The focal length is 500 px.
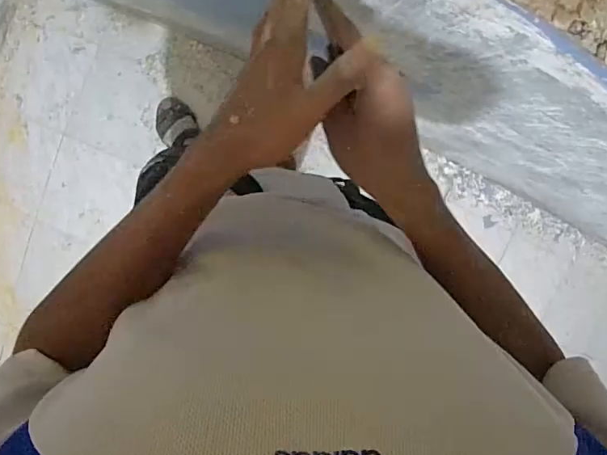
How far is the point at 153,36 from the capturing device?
1423 mm

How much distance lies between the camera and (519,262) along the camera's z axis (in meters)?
1.697

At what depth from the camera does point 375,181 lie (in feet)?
1.154

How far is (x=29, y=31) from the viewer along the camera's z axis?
4.441 ft

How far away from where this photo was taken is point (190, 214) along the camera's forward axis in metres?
0.331

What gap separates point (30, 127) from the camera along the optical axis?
4.690 ft

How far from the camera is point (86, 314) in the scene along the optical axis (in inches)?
12.90

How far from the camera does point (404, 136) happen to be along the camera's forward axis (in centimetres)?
35.0

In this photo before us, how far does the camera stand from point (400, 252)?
36.0 centimetres
